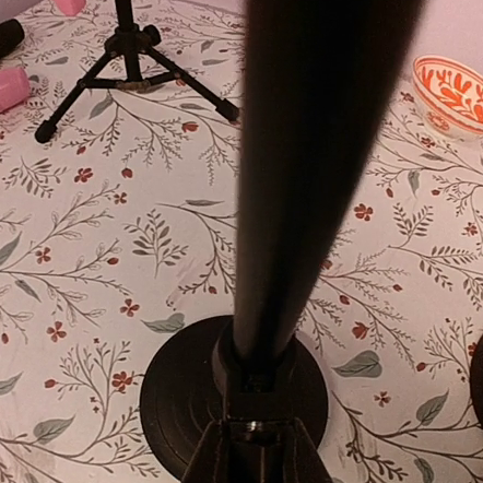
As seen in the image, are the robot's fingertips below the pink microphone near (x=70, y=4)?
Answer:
yes
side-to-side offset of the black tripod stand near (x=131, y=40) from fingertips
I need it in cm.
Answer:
left 10.5
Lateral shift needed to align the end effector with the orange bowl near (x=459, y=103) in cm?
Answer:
right 23.9
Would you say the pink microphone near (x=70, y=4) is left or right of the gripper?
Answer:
left
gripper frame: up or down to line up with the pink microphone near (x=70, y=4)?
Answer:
up
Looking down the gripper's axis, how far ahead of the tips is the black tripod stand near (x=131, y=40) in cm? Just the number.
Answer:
27.2
